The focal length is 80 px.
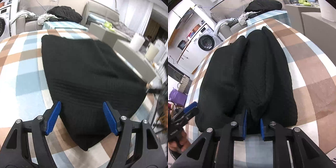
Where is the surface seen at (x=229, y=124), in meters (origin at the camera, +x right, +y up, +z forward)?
(-0.024, -0.042, 0.074)

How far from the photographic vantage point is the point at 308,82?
12.4cm

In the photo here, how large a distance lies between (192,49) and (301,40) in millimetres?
2880

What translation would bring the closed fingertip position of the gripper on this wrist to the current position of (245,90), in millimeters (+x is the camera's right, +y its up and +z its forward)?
(-14, 34, 21)

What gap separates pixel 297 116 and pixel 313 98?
4.5 cm

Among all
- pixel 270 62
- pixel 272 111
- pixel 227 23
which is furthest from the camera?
pixel 227 23

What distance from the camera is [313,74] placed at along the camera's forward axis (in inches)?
4.91

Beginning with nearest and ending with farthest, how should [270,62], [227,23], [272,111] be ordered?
1. [272,111]
2. [270,62]
3. [227,23]

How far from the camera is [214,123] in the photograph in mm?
146

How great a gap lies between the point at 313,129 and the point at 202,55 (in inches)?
113.96

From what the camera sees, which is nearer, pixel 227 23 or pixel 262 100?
pixel 262 100

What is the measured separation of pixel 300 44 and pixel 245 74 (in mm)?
178

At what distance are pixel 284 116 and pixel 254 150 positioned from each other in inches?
3.28

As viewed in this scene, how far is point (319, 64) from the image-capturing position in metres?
0.13

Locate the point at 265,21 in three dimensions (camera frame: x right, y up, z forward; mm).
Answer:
(88, 417, 402)

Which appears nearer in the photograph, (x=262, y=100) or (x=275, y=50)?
(x=262, y=100)

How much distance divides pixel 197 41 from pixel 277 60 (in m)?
2.54

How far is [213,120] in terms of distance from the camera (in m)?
0.15

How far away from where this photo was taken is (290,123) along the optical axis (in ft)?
0.33

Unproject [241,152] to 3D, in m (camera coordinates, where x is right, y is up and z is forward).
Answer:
(-0.022, -0.132, 0.113)

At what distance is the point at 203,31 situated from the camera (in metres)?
1.49

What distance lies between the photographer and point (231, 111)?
0.15 meters

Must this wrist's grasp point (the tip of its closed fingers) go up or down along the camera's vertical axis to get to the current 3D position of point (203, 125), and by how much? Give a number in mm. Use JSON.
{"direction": "down", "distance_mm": 59}

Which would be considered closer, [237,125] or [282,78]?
[237,125]

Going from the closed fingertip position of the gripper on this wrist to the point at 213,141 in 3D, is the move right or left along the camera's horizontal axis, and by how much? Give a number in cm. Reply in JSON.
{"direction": "left", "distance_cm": 3.9}

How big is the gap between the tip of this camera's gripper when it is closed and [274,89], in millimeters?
50

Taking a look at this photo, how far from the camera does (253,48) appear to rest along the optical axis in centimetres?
19.4
